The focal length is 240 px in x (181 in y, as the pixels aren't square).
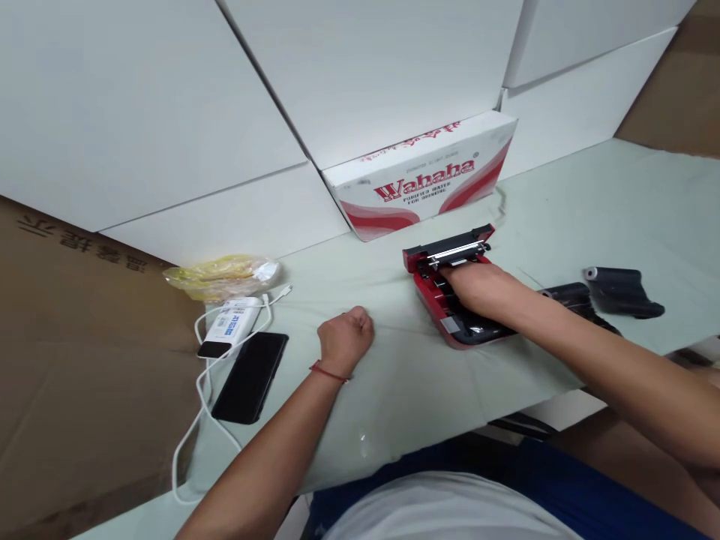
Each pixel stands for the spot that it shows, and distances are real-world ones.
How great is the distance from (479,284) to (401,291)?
0.191 m

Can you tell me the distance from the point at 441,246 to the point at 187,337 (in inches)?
19.33

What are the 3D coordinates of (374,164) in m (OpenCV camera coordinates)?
(0.024, -0.223, 0.379)

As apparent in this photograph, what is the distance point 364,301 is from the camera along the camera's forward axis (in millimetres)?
443

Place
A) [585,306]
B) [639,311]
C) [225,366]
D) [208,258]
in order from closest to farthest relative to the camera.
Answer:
[639,311], [585,306], [225,366], [208,258]

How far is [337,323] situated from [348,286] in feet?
0.420

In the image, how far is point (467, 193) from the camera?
1.570ft

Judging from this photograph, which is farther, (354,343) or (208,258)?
(208,258)

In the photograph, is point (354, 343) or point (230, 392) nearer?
point (354, 343)

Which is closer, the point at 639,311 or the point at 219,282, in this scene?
the point at 639,311

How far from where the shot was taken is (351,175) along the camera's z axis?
37.8 cm

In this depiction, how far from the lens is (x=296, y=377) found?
41.5cm

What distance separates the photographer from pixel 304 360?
0.419 meters

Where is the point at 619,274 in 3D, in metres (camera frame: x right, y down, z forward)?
(0.396, 0.010, 0.329)

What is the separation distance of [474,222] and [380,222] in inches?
7.94

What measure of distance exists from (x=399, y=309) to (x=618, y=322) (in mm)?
322

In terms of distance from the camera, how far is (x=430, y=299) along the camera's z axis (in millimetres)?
325

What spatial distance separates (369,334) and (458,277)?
18.6cm

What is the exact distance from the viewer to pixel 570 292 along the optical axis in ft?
1.098

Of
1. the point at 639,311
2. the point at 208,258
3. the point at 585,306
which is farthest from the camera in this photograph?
the point at 208,258

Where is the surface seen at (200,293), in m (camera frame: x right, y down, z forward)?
(-0.290, 0.058, 0.462)

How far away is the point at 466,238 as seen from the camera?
11.48 inches

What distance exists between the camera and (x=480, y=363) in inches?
13.31
